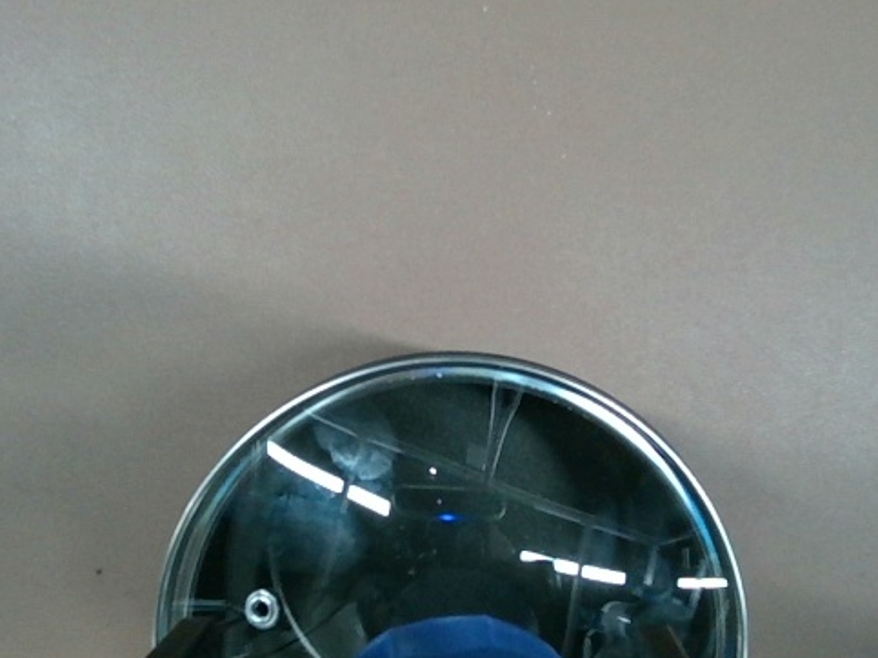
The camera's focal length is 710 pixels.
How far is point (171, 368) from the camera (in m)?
0.279
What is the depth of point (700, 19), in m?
0.269
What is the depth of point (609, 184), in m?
0.274
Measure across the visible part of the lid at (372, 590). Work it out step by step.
Physical size: about 17.1 cm
Opposite edges: (160, 592), (740, 588)
Size in the image = sqrt((740 - 160)^2 + (592 - 588)^2) = 580 px
